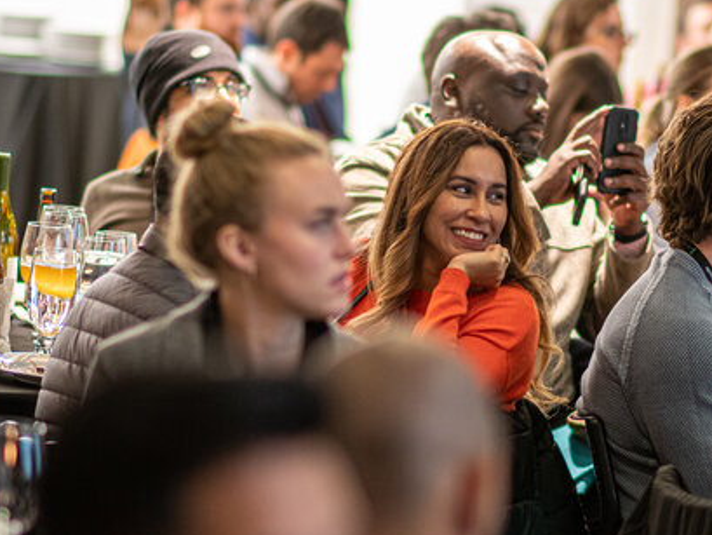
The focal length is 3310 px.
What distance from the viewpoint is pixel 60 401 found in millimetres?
5731

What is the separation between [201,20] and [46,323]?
5.53 meters

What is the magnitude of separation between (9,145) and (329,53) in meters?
1.46

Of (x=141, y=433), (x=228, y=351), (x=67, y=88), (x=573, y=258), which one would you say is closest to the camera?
(x=141, y=433)

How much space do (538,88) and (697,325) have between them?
2585 mm

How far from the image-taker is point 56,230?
692cm

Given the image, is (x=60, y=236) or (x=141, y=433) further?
(x=60, y=236)

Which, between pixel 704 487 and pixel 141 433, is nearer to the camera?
pixel 141 433

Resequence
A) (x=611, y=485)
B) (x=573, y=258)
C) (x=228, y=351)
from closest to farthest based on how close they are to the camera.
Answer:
1. (x=228, y=351)
2. (x=611, y=485)
3. (x=573, y=258)

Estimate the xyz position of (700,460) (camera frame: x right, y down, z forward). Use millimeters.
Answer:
(638, 358, 6113)

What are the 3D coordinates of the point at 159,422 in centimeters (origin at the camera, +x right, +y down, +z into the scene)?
(-12, 10, 205)

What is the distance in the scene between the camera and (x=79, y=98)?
13464mm

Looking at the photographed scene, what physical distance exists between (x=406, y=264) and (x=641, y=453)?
649 millimetres

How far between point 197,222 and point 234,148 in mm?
121

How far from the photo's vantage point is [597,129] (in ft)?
27.8

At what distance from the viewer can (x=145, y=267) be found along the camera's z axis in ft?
19.4

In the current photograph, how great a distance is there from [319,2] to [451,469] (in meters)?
9.96

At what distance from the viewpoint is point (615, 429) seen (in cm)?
638

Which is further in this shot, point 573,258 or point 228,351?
point 573,258

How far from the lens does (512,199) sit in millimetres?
6754

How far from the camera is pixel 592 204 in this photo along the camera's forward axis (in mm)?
8861

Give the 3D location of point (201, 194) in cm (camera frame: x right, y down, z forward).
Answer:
(-23, -11, 490)

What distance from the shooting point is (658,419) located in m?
6.15
